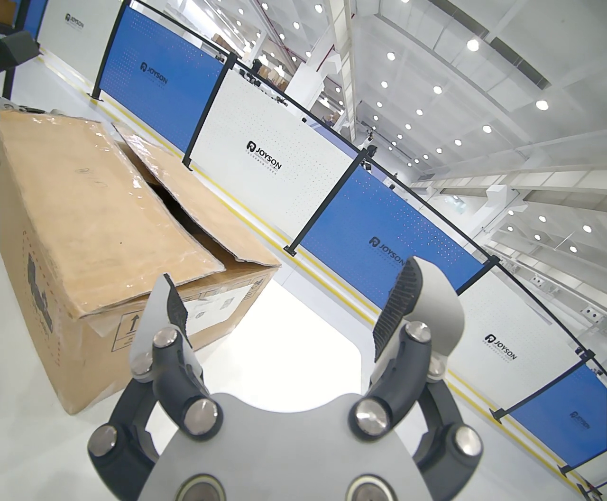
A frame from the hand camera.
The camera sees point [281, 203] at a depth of 2294 millimeters.
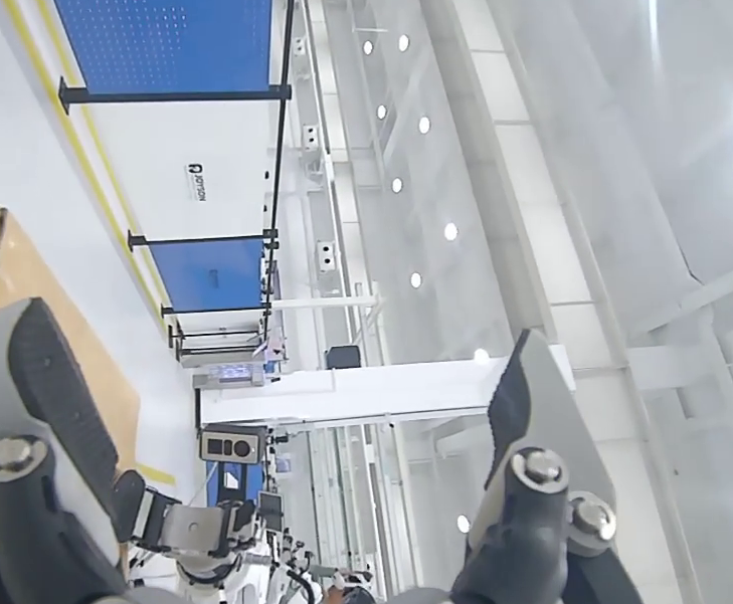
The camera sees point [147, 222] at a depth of 3216 millimeters.
